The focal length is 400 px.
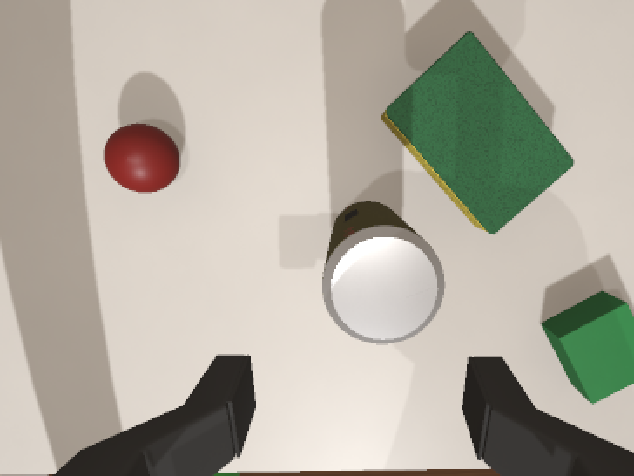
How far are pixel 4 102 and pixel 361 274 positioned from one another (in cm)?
29.1

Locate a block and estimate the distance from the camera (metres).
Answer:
(600,346), 0.269 metres

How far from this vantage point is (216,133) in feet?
0.958

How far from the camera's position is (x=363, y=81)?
0.912ft

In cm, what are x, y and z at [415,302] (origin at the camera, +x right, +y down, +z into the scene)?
(4.3, 2.7, 16.5)

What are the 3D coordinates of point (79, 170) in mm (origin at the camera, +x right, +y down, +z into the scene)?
(-168, -49, 304)

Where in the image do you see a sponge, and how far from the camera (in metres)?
(478, 135), 0.244 metres

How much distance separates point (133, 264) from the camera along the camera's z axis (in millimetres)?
314

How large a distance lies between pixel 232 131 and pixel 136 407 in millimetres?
232

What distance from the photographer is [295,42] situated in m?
0.277

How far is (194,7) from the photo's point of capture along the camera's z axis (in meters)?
0.279

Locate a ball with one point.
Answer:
(141, 157)

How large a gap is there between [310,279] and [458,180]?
5.16 inches

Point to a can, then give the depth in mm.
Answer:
(380, 276), 164 mm

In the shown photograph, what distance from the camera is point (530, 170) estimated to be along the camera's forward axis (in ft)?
0.804

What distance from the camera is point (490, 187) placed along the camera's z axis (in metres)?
0.249

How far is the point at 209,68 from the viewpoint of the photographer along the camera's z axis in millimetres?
285
